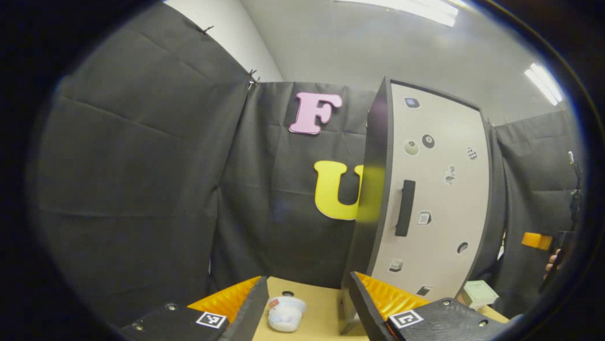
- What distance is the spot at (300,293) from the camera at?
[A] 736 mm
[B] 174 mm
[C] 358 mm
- [A] 736 mm
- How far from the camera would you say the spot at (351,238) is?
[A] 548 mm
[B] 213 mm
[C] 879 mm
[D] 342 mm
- [C] 879 mm
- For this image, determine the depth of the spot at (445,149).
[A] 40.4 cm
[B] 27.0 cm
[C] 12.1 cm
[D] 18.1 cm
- [A] 40.4 cm
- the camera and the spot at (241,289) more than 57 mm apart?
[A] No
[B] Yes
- [B] Yes
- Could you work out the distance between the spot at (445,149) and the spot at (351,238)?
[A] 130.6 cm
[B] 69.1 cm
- [B] 69.1 cm
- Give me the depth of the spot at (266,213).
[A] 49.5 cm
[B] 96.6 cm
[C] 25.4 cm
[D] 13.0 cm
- [B] 96.6 cm
